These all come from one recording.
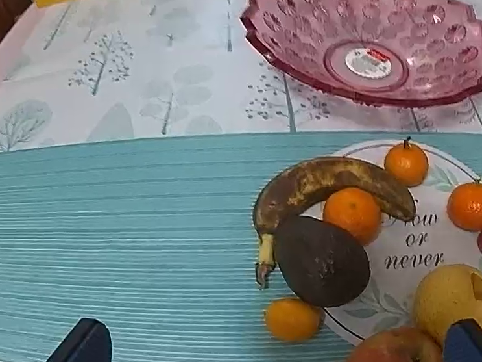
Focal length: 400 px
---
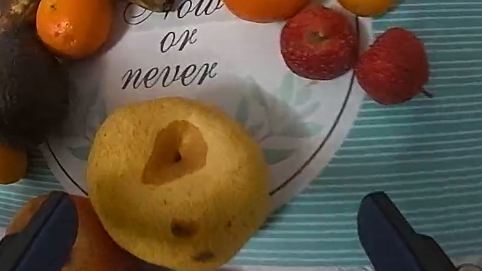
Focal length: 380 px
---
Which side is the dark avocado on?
left

